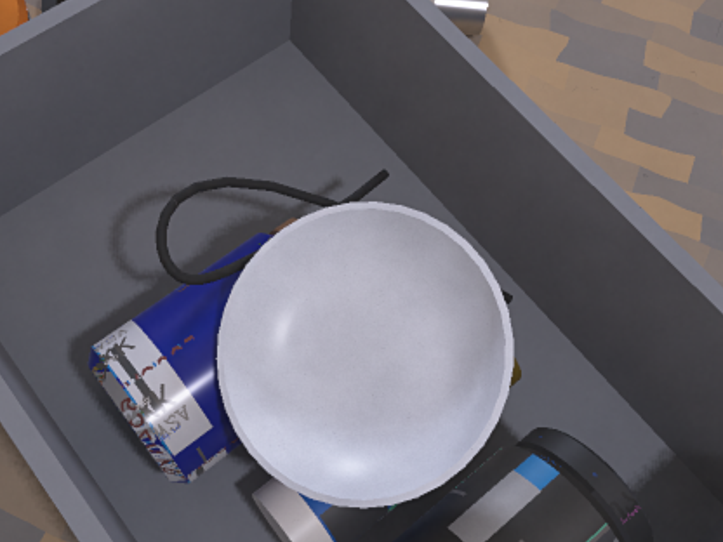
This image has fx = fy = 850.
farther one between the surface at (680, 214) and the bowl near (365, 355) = the surface at (680, 214)
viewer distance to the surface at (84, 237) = 18 inches
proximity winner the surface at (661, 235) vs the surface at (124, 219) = the surface at (661, 235)
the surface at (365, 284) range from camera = 15 inches
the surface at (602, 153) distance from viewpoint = 21 inches
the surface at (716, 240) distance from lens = 20 inches
